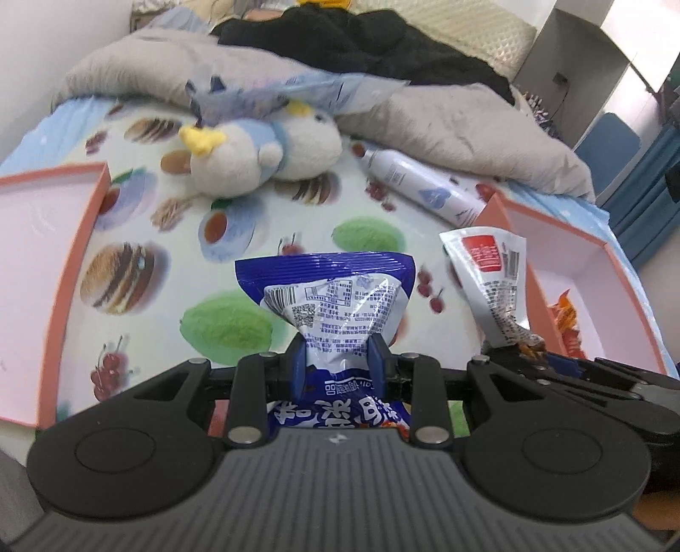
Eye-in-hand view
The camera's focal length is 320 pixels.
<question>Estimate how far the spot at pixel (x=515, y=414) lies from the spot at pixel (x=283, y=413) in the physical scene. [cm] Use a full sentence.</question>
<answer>The spot at pixel (x=283, y=413) and the spot at pixel (x=515, y=414) sit about 9.7 cm from each other.</answer>
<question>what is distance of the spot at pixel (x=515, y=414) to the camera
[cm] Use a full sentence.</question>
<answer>Measured from the camera, the spot at pixel (x=515, y=414) is 6.1 cm away.</answer>
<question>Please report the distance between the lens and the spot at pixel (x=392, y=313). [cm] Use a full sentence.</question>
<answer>Seen from the camera, the spot at pixel (x=392, y=313) lies at a depth of 17.2 cm.</answer>
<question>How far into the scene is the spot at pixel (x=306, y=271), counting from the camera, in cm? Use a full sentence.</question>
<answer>The range from the camera to the spot at pixel (x=306, y=271) is 16.8 cm.</answer>
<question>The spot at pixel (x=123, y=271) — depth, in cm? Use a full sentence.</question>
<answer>Relative to the camera, the spot at pixel (x=123, y=271) sits at a depth of 29.5 cm.</answer>
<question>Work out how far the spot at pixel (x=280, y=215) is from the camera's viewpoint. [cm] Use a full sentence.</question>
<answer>In this image, the depth of the spot at pixel (x=280, y=215) is roughly 41.7 cm.</answer>
